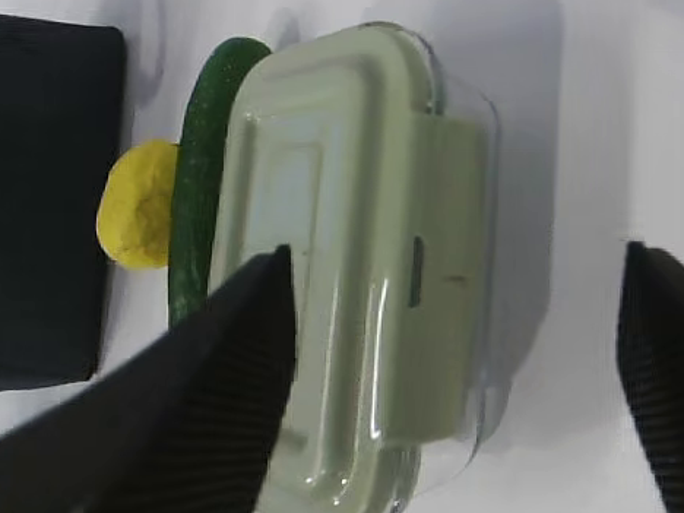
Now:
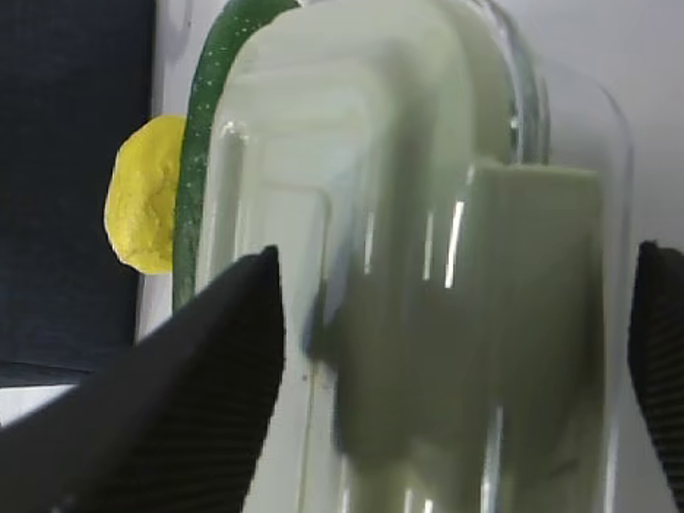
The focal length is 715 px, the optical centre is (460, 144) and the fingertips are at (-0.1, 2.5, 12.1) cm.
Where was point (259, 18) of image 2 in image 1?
[243, 58]
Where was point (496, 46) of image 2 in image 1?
[422, 59]
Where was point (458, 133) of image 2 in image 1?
[401, 101]
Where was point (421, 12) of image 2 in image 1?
[380, 39]
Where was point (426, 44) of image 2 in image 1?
[382, 56]
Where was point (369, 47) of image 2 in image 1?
[346, 59]
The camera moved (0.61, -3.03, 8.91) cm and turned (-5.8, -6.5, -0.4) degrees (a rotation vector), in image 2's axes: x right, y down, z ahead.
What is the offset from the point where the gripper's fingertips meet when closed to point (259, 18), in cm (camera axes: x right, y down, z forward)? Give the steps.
Match in image 1: (243, 58)
Lens distortion: small
With the camera's turn undone = (243, 58) rotated by (5.8, 6.5, 0.4) degrees = (327, -14)
Parallax in x = 327 - 259 = 68 px
Pixels from centre = 327 - 460 = -133 px
Depth = (focal length × move right - pixels from centre × move ahead) / parallax = (715 × 0.61 - (-133) × 8.91) / 68 = (436.15 - (-1185.03)) / 68 = 1621.18 / 68 = 23.8 cm
Right of the camera = (x - centre x) × depth / focal length = (259 - 460) × 23.8 / 715 = -6.7 cm
Down from the camera = (y - centre y) × depth / focal length = (18 - 144) × 23.8 / 715 = -4.2 cm
From the fingertips = (right, down, depth) - fingertips = (-6.7, -4.2, 23.8) - (-0.1, 2.5, 12.1) = (-6.6, -6.7, 11.7) cm
Would closing now pinch that exact spot? no
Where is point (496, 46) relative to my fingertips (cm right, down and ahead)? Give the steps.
Match in image 1: (422, 59)
Lens distortion: small
With the camera's turn undone = (422, 59) rotated by (5.8, 6.5, 0.4) degrees = (504, -16)
Parallax in y = -16 - 46 = -62 px
Pixels from centre = -16 - 144 = -160 px
Depth = (focal length × move down - pixels from centre × move ahead) / parallax = (715 × (-3.03) - (-160) × 8.91) / (-62) = (-2166.45 - (-1425.6)) / (-62) = -740.85 / (-62) = 11.9 cm
Right of the camera = (x - centre x) × depth / focal length = (496 - 460) × 11.9 / 715 = 0.6 cm
Down from the camera = (y - centre y) × depth / focal length = (46 - 144) × 11.9 / 715 = -1.6 cm
From the fingertips = (right, down, depth) - fingertips = (0.6, -1.6, 11.9) - (-0.1, 2.5, 12.1) = (0.7, -4.1, -0.2) cm
Would closing now pinch that exact spot? no
